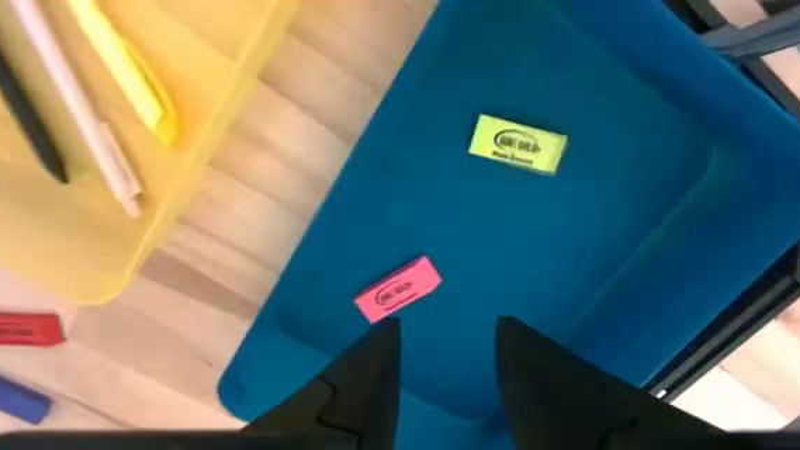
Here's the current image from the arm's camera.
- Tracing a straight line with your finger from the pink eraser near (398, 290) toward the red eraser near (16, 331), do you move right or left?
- Left.
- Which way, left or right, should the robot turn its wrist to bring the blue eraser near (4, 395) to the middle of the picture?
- Left.
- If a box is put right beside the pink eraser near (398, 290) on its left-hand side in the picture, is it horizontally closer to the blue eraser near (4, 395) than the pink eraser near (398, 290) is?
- Yes.
